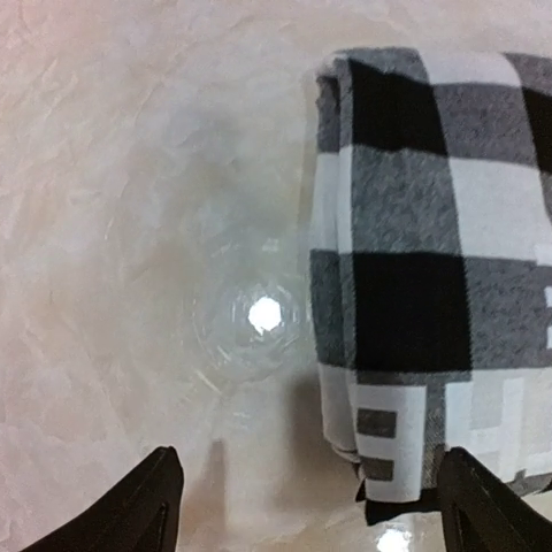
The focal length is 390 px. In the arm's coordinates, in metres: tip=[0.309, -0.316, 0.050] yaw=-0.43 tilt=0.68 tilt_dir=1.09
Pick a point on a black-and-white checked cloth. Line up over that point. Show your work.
Black-and-white checked cloth: pixel (497, 215)
Where the gripper would land: (304, 440)
Gap right in the picture ≈ 0.063 m
Gap up in the picture ≈ 0.076 m
Picture right, in the arm's axes = (cos(yaw), sin(yaw)) = (cos(-0.43), sin(-0.43)) = (0.909, -0.417)
Picture up, in the arm's axes = (-sin(yaw), cos(yaw)) = (0.417, 0.909)
Move = gap right × picture right + gap up × picture up = 0.063 × (0.909, -0.417) + 0.076 × (0.417, 0.909) = (0.089, 0.043) m
Target = tip + move = (0.309, -0.316) + (0.089, 0.043) = (0.398, -0.273) m
Length of the move = √(0.089² + 0.043²) = 0.099 m
Lined up to begin with (within 0.02 m)? 0.099 ≥ 0.02, so no
